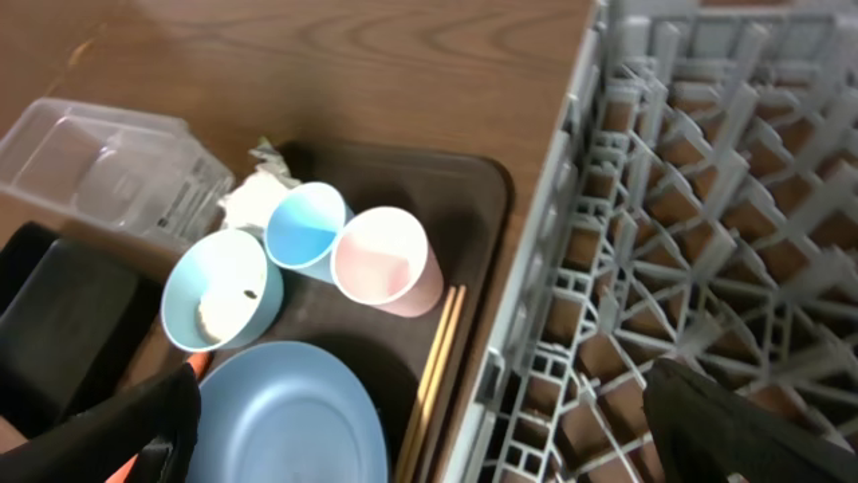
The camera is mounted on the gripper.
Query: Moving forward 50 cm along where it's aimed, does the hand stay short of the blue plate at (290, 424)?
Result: No
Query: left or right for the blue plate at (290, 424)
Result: Left, as far as I can tell.
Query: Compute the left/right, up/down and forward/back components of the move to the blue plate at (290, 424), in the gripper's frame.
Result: The gripper should go 11.9 cm to the left, 23.3 cm down and 20.4 cm forward.
